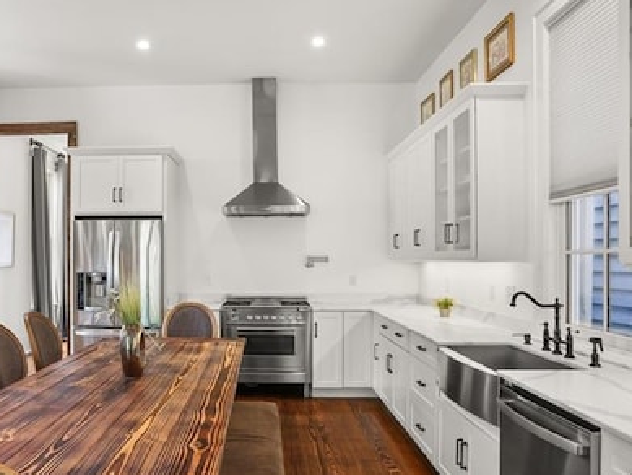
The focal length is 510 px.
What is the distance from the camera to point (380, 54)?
4.75 meters

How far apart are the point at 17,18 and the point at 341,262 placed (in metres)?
3.58

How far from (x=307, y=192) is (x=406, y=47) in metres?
1.63

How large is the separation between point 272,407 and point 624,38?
6.86 ft

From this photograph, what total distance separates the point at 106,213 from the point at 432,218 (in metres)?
2.94

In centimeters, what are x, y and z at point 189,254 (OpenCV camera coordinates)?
(-134, 18, 525)

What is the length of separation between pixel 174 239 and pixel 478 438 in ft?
11.6

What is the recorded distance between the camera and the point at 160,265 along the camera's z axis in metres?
4.65

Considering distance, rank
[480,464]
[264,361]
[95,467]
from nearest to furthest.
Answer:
[95,467], [480,464], [264,361]

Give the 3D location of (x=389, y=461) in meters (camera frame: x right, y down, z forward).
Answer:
(0.47, 1.46, 3.36)

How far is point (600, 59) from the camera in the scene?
2666 mm

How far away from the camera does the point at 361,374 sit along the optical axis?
481 cm

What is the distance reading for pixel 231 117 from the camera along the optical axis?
5.36m

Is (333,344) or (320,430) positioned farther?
(333,344)

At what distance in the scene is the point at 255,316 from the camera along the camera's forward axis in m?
4.73

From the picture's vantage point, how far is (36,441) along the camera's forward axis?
4.23 feet

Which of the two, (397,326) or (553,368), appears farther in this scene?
(397,326)

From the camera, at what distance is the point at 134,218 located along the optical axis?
4.70 metres

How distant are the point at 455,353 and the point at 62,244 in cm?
643

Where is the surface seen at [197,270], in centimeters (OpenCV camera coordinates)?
(-125, 35, 524)

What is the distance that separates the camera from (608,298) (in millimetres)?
2698

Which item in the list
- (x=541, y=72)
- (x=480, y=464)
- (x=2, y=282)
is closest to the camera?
(x=480, y=464)

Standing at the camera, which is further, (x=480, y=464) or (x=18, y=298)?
(x=18, y=298)
